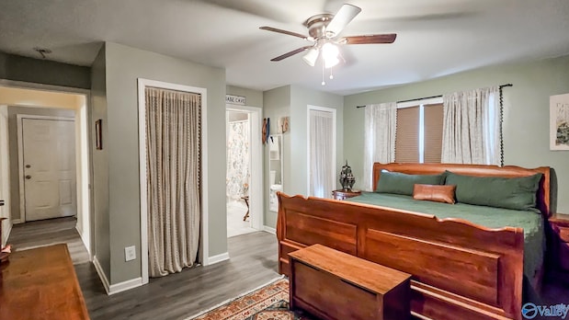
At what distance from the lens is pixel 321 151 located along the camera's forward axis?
16.3 feet

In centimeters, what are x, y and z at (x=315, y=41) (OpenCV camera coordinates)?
(27, -101, 240)

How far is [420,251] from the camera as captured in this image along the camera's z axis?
2.02 meters

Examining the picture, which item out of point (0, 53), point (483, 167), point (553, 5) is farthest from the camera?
point (483, 167)

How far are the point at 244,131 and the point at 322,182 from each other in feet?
8.51

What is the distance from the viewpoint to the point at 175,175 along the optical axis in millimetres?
3181

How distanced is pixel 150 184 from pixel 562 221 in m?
4.28

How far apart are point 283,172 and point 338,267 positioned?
257 cm

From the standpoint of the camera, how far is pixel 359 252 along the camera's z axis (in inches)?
93.5

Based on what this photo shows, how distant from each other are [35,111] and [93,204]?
3.65 m

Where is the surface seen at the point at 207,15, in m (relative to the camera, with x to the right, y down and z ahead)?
(-0.59, -1.11, 2.14)

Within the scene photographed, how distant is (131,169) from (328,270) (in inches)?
84.8

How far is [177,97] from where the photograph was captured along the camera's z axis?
318cm

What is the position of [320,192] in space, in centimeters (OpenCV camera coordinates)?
(63, 57, 495)

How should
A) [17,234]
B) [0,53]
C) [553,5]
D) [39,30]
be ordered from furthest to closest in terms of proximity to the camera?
[17,234]
[0,53]
[39,30]
[553,5]

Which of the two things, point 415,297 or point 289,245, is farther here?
point 289,245

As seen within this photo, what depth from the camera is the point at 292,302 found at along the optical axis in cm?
239

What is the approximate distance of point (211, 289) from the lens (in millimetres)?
2803

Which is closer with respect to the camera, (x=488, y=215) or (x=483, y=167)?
(x=488, y=215)

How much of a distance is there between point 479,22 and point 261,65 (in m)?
2.19

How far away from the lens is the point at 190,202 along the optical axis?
10.8ft

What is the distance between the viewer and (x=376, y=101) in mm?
4791

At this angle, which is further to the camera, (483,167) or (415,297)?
(483,167)
